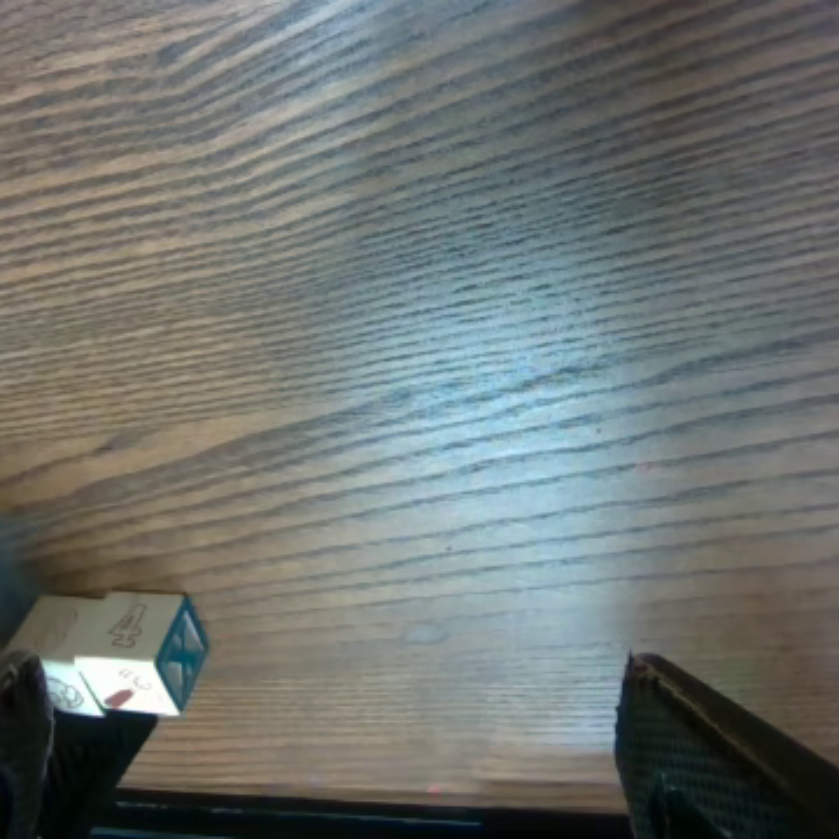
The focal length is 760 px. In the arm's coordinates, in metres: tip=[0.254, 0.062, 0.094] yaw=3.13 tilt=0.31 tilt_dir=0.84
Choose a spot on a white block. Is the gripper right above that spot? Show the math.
White block: at (59, 625)
Going straight down, the gripper lands at: (422, 299)
Offset right in the picture ≈ -0.115 m
Offset up in the picture ≈ -0.134 m
Picture right, in the arm's axes = (cos(yaw), sin(yaw)) = (cos(3.13), sin(3.13)) = (-1.000, 0.012)
Picture up, in the arm's axes = (-sin(yaw), cos(yaw)) = (-0.012, -1.000)
Move = offset right × picture right + offset up × picture up = -0.115 × (-1.000, 0.012) + (-0.134) × (-0.012, -1.000) = (0.117, 0.133) m
New position = tip + move = (0.254, 0.062) + (0.117, 0.133) = (0.371, 0.195) m
Distance to move = √(0.117² + 0.133²) = 0.177 m
Lined up (within 0.02 m)? 0.177 ≥ 0.02, so no
